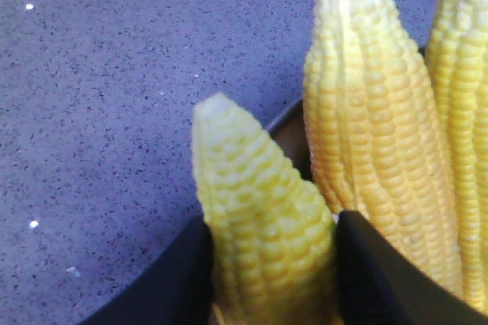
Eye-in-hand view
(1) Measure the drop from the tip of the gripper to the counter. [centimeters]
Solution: The drop is 16.4 cm.
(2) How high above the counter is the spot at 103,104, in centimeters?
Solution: Its height is 0.0 cm.
